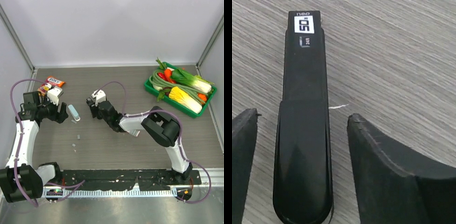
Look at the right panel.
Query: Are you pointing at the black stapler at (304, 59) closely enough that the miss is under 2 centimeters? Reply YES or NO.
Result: YES
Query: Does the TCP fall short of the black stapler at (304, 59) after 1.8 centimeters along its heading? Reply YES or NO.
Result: YES
